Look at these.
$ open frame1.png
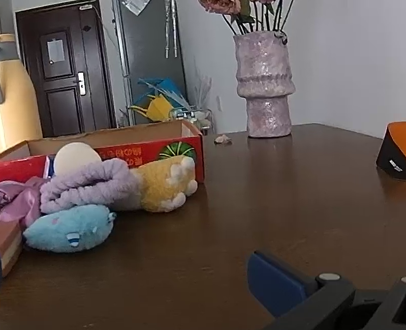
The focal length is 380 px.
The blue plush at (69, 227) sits 325 mm from the camera.
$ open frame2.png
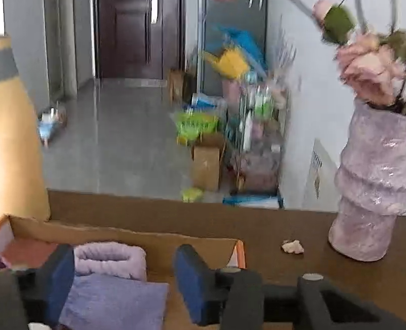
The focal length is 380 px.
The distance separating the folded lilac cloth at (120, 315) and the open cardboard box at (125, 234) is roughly 121 mm.
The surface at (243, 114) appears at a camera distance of 2222 mm.
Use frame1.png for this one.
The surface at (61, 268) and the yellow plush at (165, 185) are 156 mm apart.
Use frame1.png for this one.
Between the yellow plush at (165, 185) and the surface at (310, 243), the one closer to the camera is the surface at (310, 243).
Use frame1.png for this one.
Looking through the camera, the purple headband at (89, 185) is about 377 mm away.
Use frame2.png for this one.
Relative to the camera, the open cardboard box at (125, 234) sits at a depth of 475 mm.
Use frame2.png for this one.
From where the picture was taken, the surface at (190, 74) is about 3874 mm away.
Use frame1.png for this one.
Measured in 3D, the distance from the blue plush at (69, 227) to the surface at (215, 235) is 140 mm.
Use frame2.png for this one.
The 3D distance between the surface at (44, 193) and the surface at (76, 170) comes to 2015 mm.
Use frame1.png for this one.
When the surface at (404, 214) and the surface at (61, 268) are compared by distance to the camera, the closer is the surface at (61, 268).
